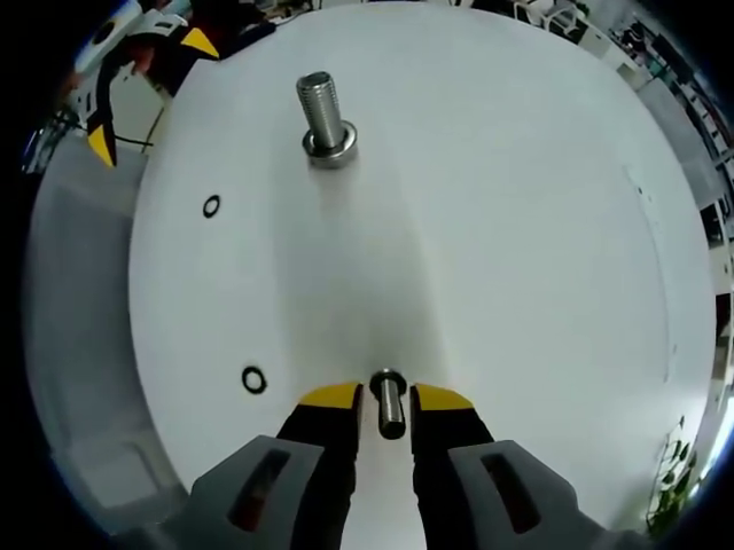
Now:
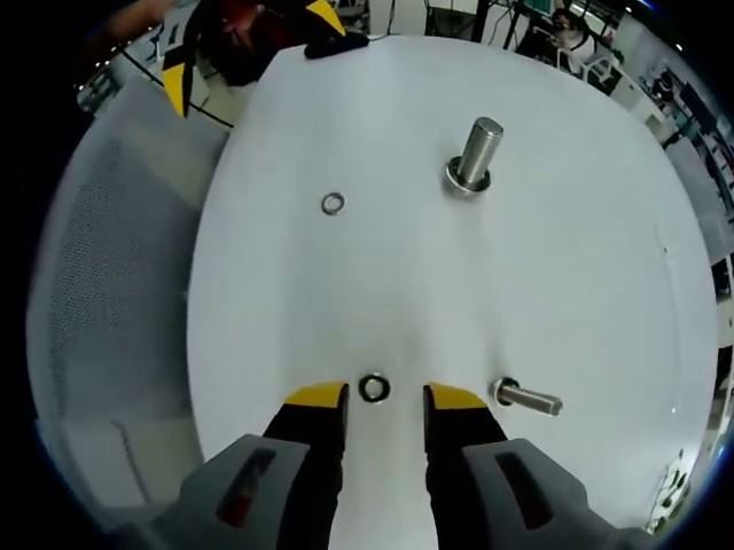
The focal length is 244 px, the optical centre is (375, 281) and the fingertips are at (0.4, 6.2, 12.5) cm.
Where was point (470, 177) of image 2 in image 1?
[330, 141]
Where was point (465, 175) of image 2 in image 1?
[323, 142]
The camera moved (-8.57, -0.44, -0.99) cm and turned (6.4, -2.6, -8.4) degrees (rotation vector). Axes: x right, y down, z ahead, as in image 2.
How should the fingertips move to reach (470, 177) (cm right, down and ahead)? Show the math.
Match in image 1: (330, 141)
Lens distortion: too large to triangulate
Estimated depth ≈ 14.8 cm
Right of the camera ≈ 6.5 cm
Down from the camera ≈ -7.2 cm
Offset = (right, down, depth) - fingertips = (6.5, -7.2, 14.8) - (0.4, 6.2, 12.5) = (6.1, -13.4, 2.3) cm
Between the fingers? no
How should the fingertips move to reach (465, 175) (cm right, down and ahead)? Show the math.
Match in image 1: (323, 142)
Lens distortion: too large to triangulate
Estimated depth ≈ 15.1 cm
Right of the camera ≈ 6.2 cm
Down from the camera ≈ -7.4 cm
Offset = (right, down, depth) - fingertips = (6.2, -7.4, 15.1) - (0.4, 6.2, 12.5) = (5.8, -13.6, 2.6) cm
Between the fingers? no
